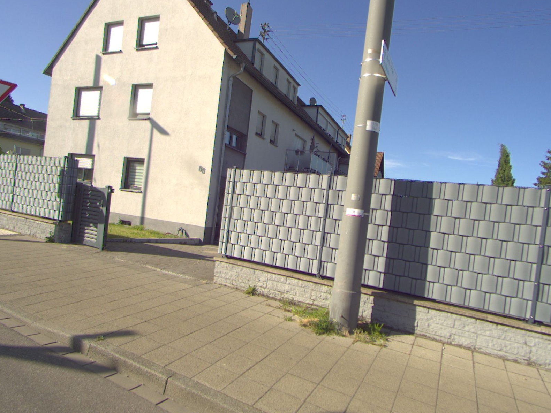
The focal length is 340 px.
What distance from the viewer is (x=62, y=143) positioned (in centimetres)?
1601

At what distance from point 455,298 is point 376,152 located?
6.40 feet

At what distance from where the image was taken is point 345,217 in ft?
15.7

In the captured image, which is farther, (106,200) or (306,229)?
(106,200)

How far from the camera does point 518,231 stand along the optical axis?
3.89 meters

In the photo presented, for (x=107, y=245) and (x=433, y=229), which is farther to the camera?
(x=107, y=245)

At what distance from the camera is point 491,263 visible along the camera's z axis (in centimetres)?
399

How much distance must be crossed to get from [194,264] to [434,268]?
4878 millimetres

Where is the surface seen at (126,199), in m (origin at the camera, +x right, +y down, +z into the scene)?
(-6.20, -0.28, 14.27)

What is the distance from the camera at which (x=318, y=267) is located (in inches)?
194

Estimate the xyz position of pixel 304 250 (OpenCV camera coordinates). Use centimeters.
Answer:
(43, 62, 510)

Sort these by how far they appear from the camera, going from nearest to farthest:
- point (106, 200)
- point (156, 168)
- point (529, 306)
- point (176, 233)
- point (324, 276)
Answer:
1. point (529, 306)
2. point (324, 276)
3. point (106, 200)
4. point (176, 233)
5. point (156, 168)

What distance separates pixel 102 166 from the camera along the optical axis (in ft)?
49.0

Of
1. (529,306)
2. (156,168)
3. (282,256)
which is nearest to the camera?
(529,306)

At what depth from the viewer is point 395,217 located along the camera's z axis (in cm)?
450

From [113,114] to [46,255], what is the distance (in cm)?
960

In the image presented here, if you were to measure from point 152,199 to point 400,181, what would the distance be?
11268 mm

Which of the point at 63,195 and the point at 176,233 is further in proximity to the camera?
the point at 176,233

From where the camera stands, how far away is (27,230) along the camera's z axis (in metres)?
8.53

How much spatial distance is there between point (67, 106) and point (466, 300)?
17.8m

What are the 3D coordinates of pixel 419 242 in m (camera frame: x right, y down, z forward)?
(1.83, 0.44, 4.37)

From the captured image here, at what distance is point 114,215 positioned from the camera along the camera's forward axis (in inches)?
566

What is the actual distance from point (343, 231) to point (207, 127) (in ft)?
32.0
